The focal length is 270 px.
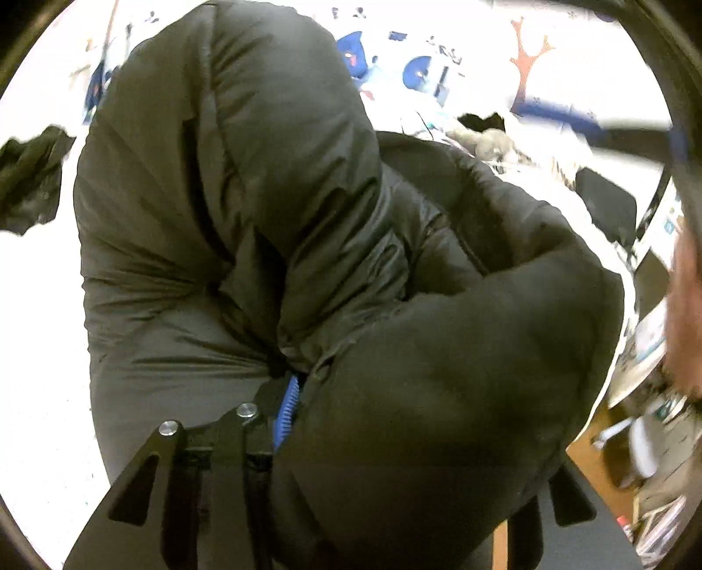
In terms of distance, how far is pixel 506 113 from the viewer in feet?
3.351

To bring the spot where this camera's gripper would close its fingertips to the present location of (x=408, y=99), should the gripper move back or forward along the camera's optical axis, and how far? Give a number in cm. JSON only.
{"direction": "forward", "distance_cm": 62.4}

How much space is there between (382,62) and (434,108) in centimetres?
32.6

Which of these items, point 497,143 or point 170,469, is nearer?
point 170,469

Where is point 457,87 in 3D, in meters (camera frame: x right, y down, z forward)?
(0.579, -1.132, 1.075)

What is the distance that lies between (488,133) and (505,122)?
0.631 meters

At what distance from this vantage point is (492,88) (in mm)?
1004

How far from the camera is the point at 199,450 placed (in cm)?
6.3

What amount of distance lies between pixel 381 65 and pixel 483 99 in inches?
27.84

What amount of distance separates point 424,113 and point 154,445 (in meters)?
0.991

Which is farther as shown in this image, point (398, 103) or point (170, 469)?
point (398, 103)

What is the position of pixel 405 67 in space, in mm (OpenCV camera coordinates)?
(231, -987, 851)

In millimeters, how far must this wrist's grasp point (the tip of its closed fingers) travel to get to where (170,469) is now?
96

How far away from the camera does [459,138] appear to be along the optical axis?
0.777m

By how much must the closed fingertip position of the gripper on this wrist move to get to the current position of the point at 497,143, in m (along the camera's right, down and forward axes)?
(0.466, -0.520, 0.546)

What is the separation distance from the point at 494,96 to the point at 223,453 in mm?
1689

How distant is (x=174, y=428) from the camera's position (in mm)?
65

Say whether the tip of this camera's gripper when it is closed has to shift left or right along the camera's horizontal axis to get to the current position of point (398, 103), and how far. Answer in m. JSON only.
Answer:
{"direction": "right", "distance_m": 0.158}

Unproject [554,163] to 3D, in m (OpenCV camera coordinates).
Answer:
(0.920, -0.595, 0.865)

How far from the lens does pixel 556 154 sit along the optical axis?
89.3 centimetres

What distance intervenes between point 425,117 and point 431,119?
0.030m

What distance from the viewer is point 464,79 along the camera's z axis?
3.421 feet

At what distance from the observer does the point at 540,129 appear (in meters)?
0.909

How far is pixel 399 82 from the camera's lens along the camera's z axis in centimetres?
90.1
